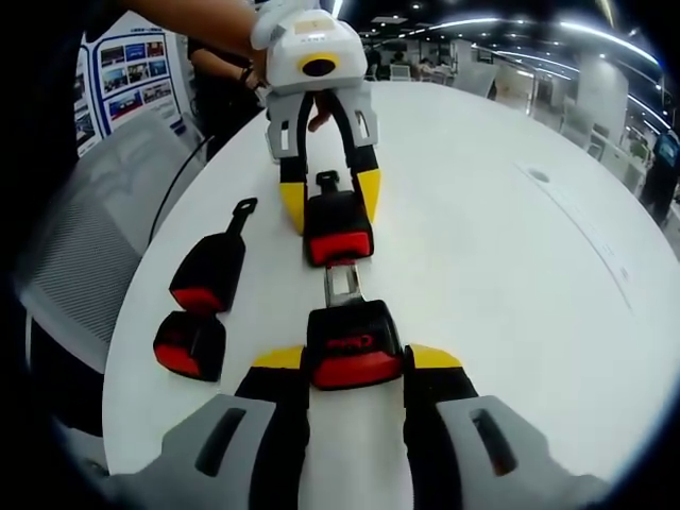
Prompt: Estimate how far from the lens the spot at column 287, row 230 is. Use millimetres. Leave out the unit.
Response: 216

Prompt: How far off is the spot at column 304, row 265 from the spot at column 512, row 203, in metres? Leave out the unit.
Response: 0.252

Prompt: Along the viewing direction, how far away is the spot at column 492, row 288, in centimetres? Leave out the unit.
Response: 14.7

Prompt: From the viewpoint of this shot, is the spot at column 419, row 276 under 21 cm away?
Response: yes

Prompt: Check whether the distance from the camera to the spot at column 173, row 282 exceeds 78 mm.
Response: yes

